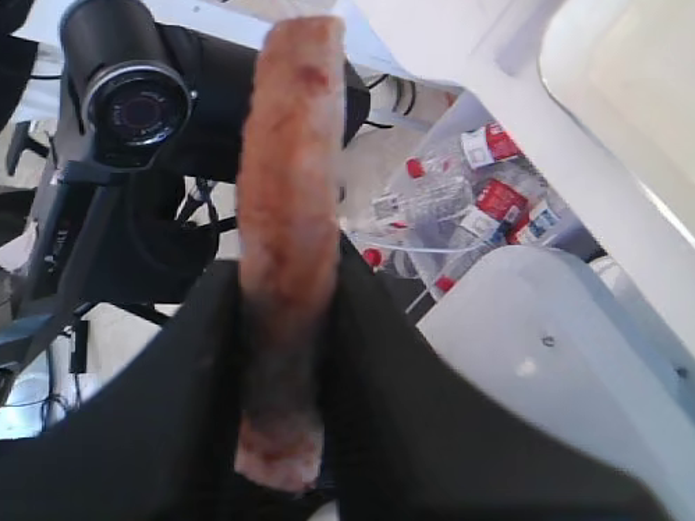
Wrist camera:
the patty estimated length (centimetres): 8
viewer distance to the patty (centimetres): 10
